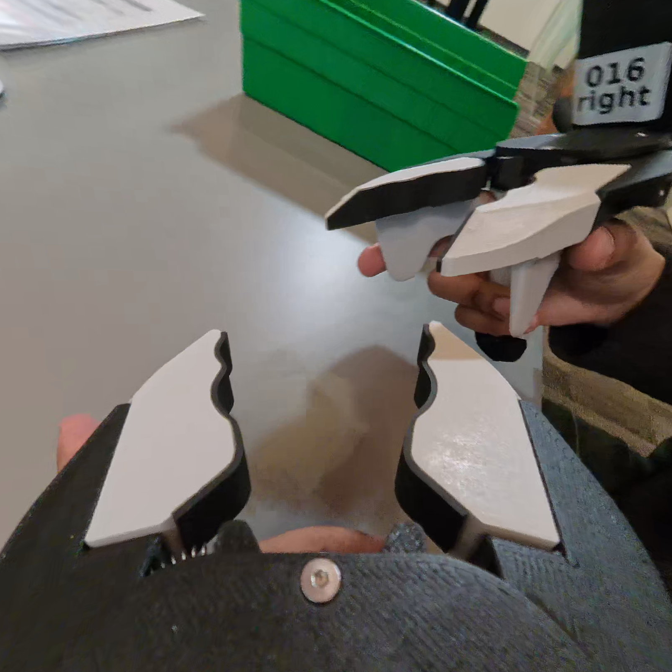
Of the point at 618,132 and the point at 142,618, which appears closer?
the point at 142,618

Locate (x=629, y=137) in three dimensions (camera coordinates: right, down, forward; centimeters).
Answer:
(13.2, -8.9, 16.1)

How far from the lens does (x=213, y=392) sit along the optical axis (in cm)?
9.0

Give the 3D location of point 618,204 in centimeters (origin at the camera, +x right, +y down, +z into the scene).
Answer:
(9.7, -4.5, 12.1)

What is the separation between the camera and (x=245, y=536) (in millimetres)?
56

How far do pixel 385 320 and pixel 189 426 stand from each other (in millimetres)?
186

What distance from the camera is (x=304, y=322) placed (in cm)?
22.4

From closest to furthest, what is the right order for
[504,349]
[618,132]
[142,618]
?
[142,618] < [618,132] < [504,349]

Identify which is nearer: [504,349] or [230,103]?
[504,349]

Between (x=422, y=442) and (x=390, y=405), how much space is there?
13.3 centimetres

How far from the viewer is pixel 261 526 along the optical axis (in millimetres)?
146

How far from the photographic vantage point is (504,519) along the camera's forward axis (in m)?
0.060

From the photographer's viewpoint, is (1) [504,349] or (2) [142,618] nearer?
(2) [142,618]

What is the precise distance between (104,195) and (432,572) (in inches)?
11.35

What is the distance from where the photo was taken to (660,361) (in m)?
0.232

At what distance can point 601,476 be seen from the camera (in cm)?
30.4

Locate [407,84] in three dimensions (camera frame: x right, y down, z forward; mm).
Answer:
(63, -226, 318)

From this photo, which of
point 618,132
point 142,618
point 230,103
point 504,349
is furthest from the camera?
point 230,103

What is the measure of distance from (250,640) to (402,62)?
39.1 centimetres

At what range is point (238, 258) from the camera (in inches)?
9.41

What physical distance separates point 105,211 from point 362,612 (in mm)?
271

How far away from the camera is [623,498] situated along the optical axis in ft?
0.925

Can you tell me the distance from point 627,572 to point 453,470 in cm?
2.9
